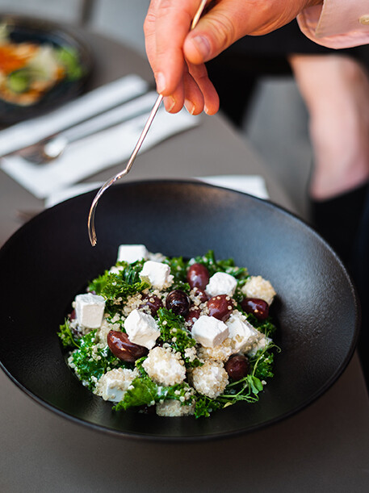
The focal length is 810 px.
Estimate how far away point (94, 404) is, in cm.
51.0
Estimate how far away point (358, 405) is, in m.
0.574
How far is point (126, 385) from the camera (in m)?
0.510
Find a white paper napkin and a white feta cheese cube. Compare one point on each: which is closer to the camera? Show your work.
White paper napkin: pixel (220, 181), depth ≈ 77.4 cm
White feta cheese cube: pixel (241, 332), depth ≈ 52.8 cm
Depths: 52.8 < 77.4
Answer: white feta cheese cube
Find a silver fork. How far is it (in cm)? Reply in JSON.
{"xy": [85, 130], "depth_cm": 82.6}
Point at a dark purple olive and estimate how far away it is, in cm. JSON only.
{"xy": [124, 347], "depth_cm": 51.6}
